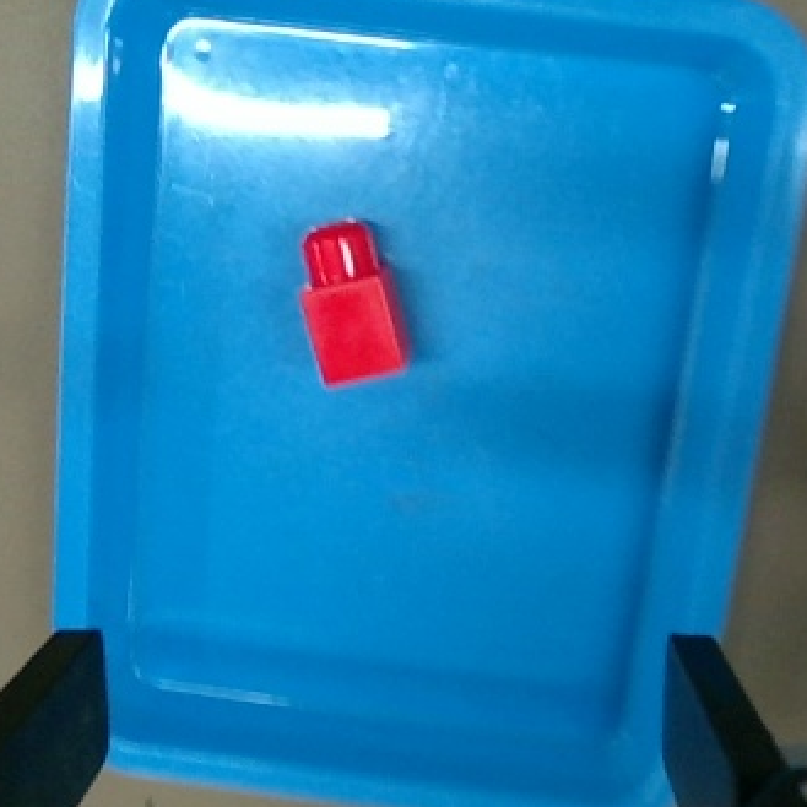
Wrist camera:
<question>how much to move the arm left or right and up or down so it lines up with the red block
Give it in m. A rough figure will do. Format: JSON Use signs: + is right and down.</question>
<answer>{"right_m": -0.02, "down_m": -0.06}</answer>
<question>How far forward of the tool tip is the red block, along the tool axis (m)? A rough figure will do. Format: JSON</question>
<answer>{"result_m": 0.19}</answer>
